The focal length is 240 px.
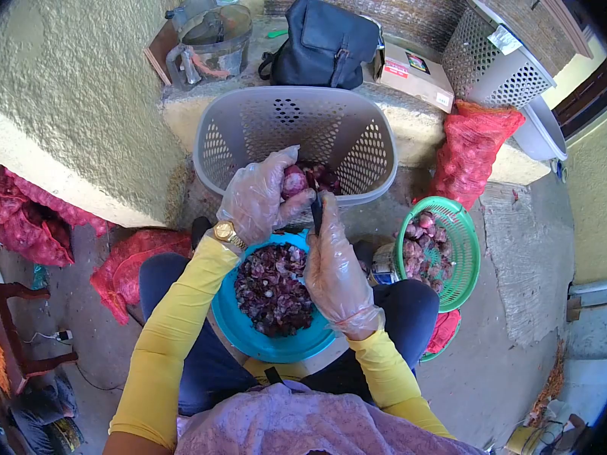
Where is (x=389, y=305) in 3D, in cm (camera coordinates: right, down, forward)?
(16.9, 14.9, 41.6)

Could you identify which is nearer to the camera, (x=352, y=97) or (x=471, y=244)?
(x=352, y=97)

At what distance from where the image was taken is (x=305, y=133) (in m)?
0.730

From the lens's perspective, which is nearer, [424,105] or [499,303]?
[424,105]

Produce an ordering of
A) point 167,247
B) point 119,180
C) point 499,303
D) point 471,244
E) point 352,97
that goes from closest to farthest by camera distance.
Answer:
point 119,180 → point 352,97 → point 471,244 → point 167,247 → point 499,303

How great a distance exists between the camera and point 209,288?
0.290m

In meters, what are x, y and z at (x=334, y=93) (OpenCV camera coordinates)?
(0.083, -0.345, 0.531)

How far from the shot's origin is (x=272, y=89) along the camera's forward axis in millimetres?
520

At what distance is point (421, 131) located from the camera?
0.707 metres

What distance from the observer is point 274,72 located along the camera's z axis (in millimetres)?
532

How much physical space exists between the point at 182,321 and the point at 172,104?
23.69 inches

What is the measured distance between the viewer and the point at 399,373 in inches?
10.49

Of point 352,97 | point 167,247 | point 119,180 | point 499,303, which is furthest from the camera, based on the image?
point 499,303

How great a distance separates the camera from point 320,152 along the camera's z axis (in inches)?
32.13

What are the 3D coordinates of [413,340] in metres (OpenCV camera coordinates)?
(0.196, 0.199, 0.346)

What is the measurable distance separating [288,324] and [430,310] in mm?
489

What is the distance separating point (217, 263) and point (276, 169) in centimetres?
14.3

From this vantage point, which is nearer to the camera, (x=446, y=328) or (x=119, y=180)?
(x=119, y=180)

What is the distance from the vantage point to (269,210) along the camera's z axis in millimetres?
294

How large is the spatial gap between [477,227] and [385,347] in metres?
1.075

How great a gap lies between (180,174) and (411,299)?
2.703 ft

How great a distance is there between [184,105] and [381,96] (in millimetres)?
594

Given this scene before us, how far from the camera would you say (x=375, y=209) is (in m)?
0.894
